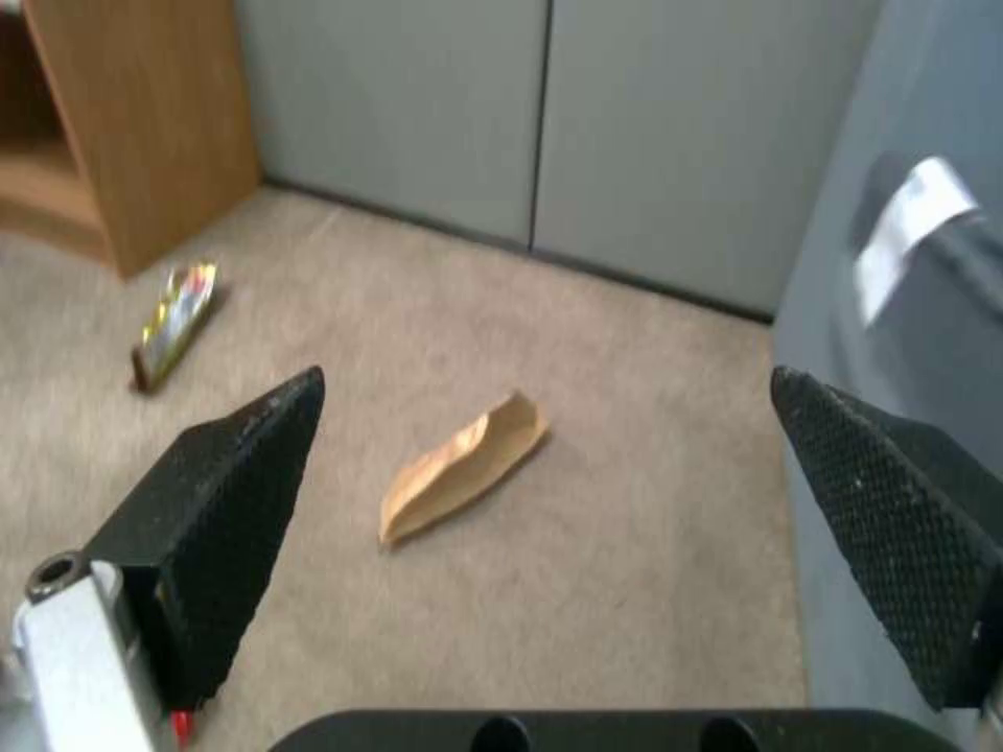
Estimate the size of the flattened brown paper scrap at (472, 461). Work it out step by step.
Actual size ≈ 22.3 cm
Edge pixels: (379, 525), (542, 414)
Apparent size = √((542 − 379)² + (525 − 414)²) = 197 px
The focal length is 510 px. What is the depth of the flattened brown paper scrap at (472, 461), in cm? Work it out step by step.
Distance from the camera = focal length × actual size ÷ apparent size = 510 × 22.3 ÷ 197 = 57.7 cm
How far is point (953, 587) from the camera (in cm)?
7.4
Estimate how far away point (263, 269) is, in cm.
84.1
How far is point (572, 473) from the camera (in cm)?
59.1
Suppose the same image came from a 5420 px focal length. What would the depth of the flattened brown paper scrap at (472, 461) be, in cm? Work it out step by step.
Distance from the camera = focal length × actual size ÷ apparent size = 5420 × 22.3 ÷ 197 = 613.5 cm
